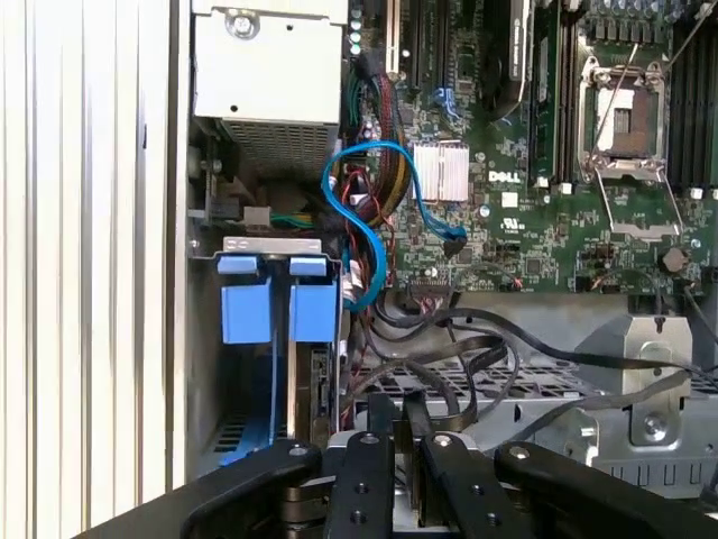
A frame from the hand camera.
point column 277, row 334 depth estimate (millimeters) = 226
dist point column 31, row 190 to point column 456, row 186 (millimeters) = 321
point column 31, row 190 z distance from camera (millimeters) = 329
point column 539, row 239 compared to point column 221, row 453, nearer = point column 221, row 453
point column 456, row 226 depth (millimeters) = 351
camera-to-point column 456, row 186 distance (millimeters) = 344
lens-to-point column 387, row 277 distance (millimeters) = 339
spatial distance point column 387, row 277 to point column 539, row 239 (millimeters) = 131
